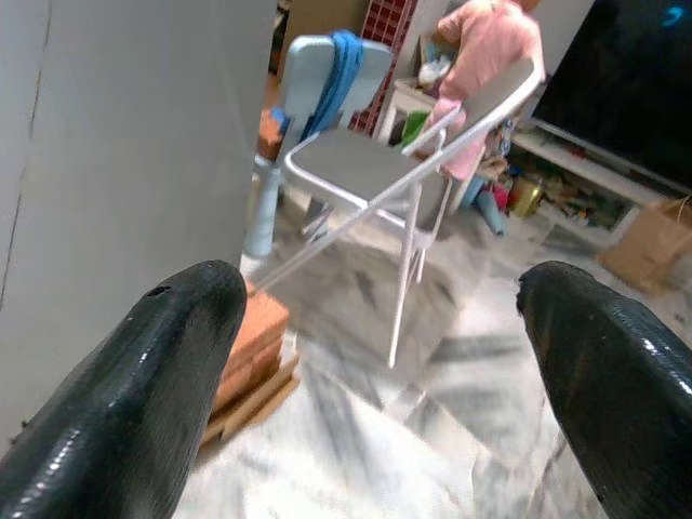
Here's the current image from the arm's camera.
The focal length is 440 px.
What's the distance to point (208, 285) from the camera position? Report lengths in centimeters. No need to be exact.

The depth is 8 cm.

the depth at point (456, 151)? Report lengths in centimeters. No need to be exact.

Approximately 84 cm.

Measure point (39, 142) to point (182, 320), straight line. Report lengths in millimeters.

I get 494 mm.

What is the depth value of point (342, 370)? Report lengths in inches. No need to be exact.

44 in.

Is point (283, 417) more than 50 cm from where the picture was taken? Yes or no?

yes

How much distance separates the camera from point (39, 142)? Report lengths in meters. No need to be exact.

Estimated at 0.45 m.

